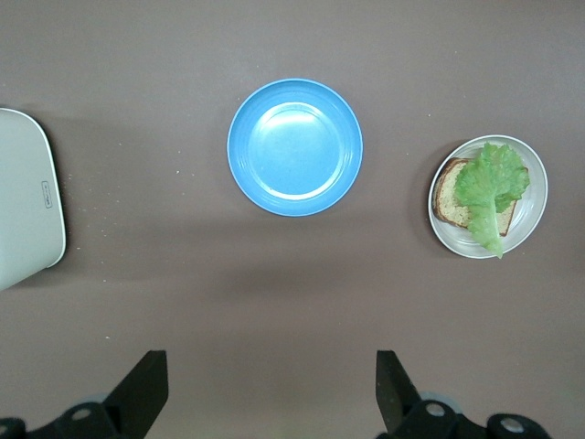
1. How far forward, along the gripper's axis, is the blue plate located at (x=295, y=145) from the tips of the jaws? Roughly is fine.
approx. 39cm
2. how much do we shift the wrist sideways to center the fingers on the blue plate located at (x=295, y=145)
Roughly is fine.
right by 1cm
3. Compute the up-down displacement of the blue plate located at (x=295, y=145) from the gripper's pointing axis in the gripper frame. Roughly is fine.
up by 15cm
